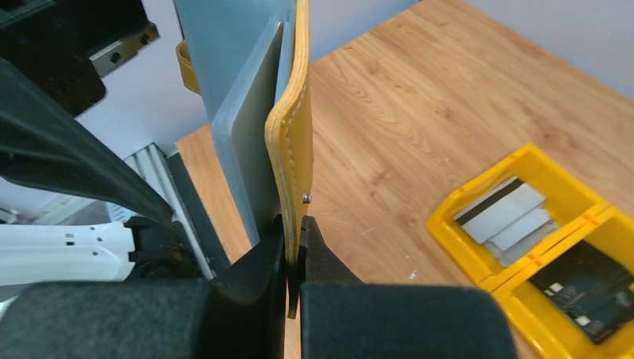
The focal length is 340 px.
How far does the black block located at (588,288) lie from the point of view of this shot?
42.3 centimeters
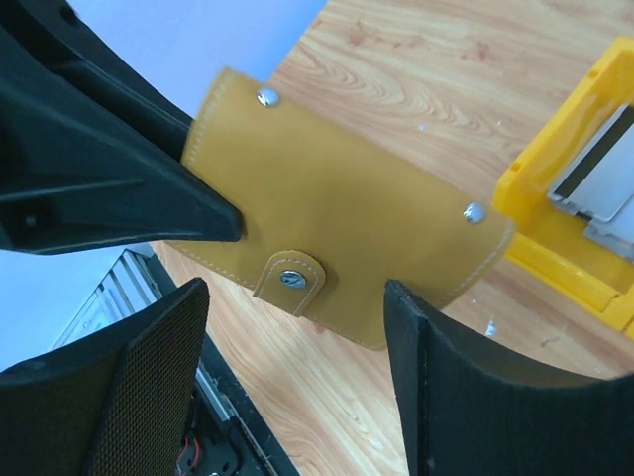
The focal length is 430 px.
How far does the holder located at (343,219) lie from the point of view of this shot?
14.0 centimeters
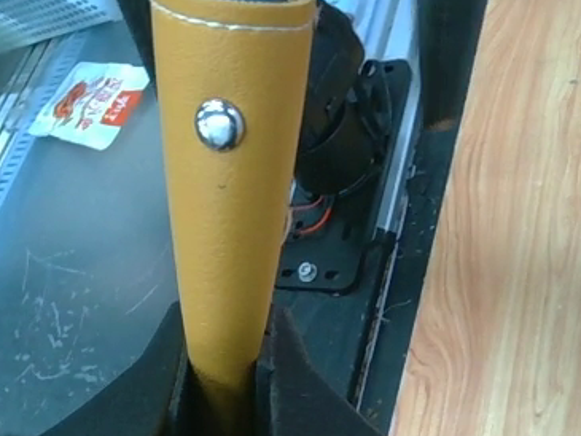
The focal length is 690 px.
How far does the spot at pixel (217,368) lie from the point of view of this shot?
10.2 centimeters
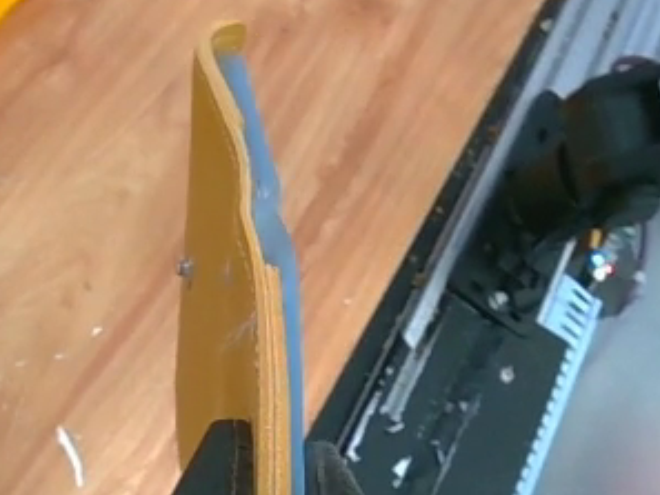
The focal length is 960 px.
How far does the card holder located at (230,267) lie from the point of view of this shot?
15.0 centimeters
